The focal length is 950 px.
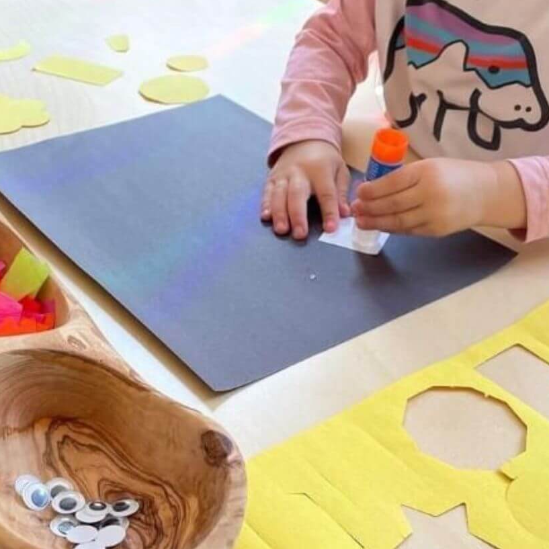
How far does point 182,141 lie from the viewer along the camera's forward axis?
0.76 metres

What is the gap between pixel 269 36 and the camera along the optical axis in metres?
0.98

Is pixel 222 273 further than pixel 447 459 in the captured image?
Yes

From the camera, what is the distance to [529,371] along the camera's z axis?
54 cm

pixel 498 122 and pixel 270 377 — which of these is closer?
pixel 270 377

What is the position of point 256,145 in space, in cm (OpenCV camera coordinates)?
(-1, -11, 77)

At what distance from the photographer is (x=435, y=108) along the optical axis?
0.87 meters

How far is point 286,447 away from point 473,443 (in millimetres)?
94

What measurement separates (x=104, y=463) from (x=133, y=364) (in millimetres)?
101

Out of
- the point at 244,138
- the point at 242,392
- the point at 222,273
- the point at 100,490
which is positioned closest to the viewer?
the point at 100,490

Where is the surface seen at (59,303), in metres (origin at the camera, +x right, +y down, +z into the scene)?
(-0.11, 0.02, 0.50)

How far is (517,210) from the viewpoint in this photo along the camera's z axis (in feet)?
2.14

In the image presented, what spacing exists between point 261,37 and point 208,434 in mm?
653

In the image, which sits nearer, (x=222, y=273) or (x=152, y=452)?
(x=152, y=452)

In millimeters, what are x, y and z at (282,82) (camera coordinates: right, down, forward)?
(7, -171, 838)

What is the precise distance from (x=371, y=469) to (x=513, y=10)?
469 millimetres

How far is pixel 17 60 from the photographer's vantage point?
0.89 meters

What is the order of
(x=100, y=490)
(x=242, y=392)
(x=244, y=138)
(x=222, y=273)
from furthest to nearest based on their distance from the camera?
(x=244, y=138) → (x=222, y=273) → (x=242, y=392) → (x=100, y=490)

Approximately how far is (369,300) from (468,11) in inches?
13.7

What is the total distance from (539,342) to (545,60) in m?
0.31

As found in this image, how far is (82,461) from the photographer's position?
1.43ft

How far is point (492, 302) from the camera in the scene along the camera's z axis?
1.98ft

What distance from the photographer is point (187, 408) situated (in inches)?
16.6
